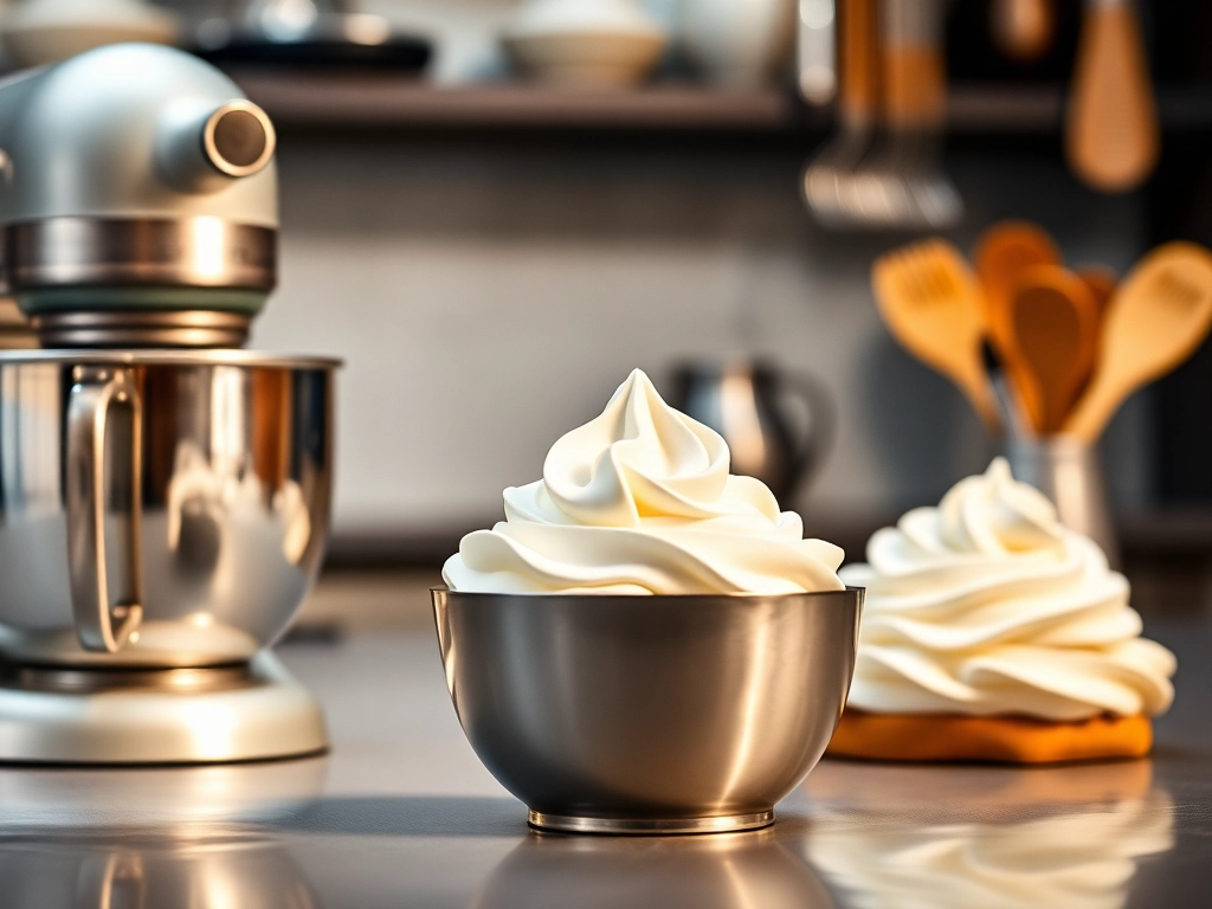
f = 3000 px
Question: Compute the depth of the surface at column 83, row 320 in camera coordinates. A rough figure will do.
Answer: Approx. 148 cm

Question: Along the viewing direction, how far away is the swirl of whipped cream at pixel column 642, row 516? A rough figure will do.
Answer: Approx. 119 cm

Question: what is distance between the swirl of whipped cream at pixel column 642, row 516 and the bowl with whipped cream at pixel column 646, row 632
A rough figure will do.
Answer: Approx. 7 cm

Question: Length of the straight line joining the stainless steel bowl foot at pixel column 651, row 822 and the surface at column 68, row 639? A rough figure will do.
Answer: Approx. 40 cm

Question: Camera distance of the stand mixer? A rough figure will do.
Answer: Approx. 140 cm

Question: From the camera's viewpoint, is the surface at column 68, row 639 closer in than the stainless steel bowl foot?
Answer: Nope

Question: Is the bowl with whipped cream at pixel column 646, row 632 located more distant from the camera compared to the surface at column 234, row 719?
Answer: Nope

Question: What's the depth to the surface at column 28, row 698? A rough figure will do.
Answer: Approx. 145 cm

